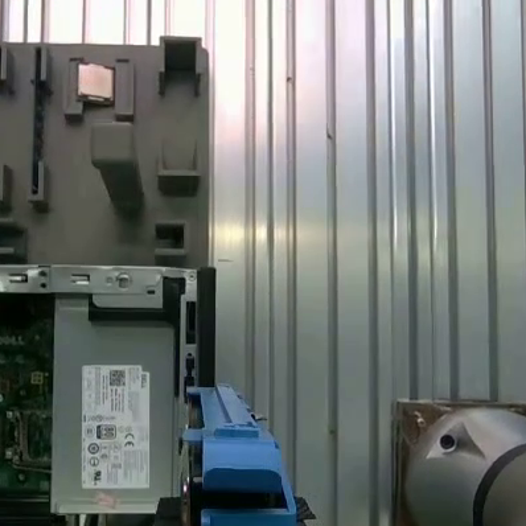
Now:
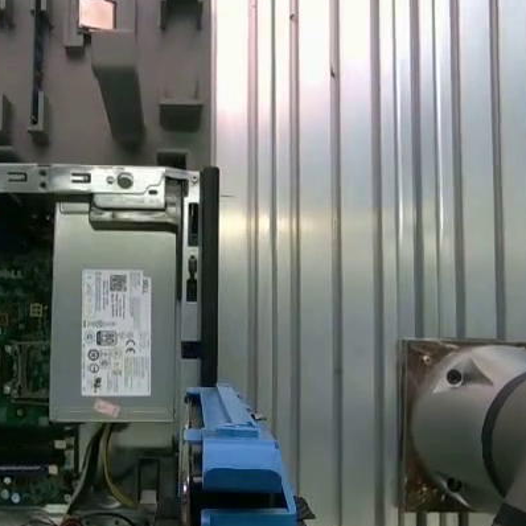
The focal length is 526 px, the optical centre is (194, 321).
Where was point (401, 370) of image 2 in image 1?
[395, 429]
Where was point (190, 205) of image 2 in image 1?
[188, 303]
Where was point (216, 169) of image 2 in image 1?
[212, 268]
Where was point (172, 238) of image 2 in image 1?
[170, 334]
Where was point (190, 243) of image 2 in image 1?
[188, 341]
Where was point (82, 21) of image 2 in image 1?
[81, 89]
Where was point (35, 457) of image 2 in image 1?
[36, 523]
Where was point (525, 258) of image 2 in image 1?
[518, 319]
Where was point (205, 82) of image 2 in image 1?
[203, 148]
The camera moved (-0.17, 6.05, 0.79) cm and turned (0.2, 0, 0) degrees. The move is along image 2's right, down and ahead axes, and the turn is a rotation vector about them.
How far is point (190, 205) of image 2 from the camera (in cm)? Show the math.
In image 1: (188, 303)
Lens distortion: small
With the camera's turn undone = (188, 303) rotated by (-0.2, 0, 0) degrees = (188, 305)
Shift in y = 305 - 205 = 100 px
Pixels from centre = 305 - 321 = -16 px
Depth = (focal length * move down - pixels from centre * move ahead) / shift = (526 * 6.05 - (-16) * 0.79) / 100 = (3182.3 - (-12.64)) / 100 = 3194.94 / 100 = 31.9 cm
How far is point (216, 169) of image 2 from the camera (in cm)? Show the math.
In image 1: (212, 268)
Lens distortion: small
With the camera's turn undone = (212, 268) rotated by (-0.2, 0, 0) degrees = (212, 270)
Shift in y = 270 - 169 = 101 px
Pixels from centre = 270 - 321 = -51 px
Depth = (focal length * move down - pixels from centre * move ahead) / shift = (526 * 6.05 - (-51) * 0.79) / 101 = (3182.3 - (-40.29)) / 101 = 3222.59 / 101 = 31.9 cm
